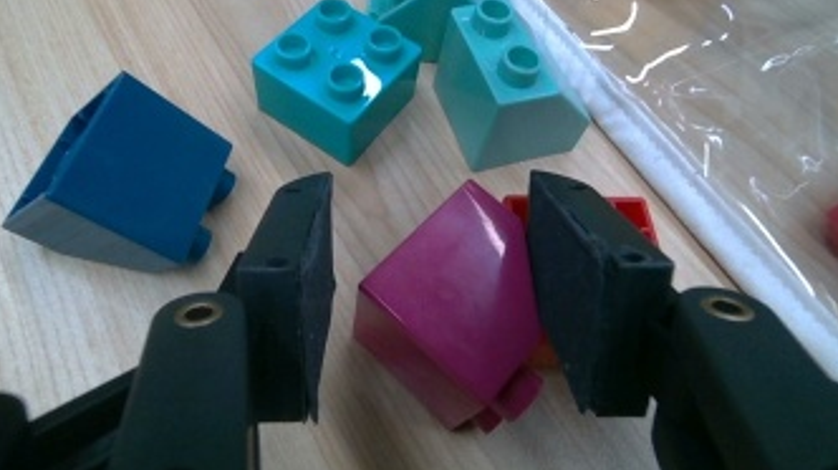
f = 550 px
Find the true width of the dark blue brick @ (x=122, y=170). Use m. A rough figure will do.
0.04m, roughly.
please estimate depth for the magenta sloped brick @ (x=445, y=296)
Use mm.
Its depth is about 87mm.
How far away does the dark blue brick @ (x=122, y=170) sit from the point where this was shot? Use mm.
The camera is 109mm from the dark blue brick @ (x=122, y=170).
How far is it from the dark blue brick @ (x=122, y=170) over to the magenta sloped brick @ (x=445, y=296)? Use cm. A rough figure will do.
~7cm
